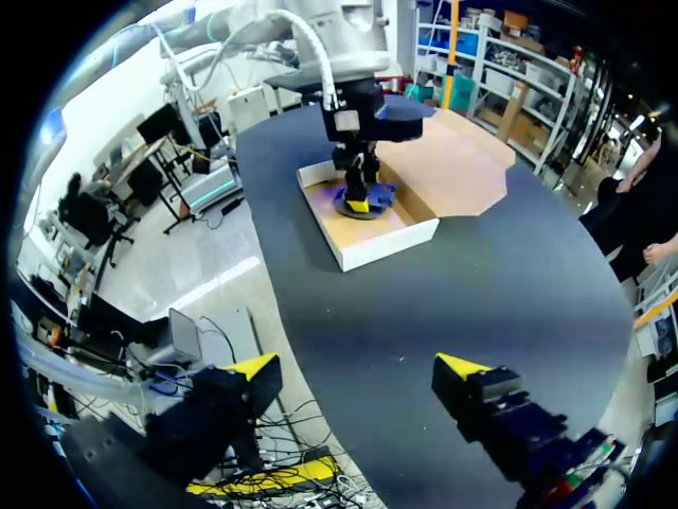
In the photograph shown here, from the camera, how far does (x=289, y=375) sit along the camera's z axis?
0.887 m

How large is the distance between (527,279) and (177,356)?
3.924 feet

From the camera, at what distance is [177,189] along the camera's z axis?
123.8 cm

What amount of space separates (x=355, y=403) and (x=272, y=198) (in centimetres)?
35.7

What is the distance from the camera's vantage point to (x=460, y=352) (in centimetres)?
23.0

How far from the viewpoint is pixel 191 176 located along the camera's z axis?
132.6 centimetres

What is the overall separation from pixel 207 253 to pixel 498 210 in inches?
62.94

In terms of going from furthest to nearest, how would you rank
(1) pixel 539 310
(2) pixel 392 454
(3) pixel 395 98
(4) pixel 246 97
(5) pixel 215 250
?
(4) pixel 246 97, (5) pixel 215 250, (3) pixel 395 98, (1) pixel 539 310, (2) pixel 392 454

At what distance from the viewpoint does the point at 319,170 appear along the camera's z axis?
357 millimetres

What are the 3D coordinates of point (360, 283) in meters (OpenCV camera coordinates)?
(0.008, 0.015, 0.282)

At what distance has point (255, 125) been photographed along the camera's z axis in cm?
61.0

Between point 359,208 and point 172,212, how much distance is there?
1933mm

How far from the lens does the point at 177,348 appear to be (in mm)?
676

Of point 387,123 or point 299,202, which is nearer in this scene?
point 387,123

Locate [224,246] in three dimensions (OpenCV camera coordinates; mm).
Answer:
(-881, -173, 1312)

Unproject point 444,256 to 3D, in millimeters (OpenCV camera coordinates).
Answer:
(128, -23, 299)

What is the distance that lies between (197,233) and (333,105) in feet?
5.696

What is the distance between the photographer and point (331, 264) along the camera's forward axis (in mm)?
298

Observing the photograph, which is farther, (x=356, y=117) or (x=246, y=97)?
(x=246, y=97)

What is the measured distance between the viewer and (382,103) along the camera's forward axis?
0.203 m

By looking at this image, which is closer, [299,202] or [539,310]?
[539,310]

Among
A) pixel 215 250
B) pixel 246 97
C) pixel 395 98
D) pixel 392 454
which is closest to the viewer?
pixel 392 454

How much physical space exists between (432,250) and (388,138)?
6.54 inches
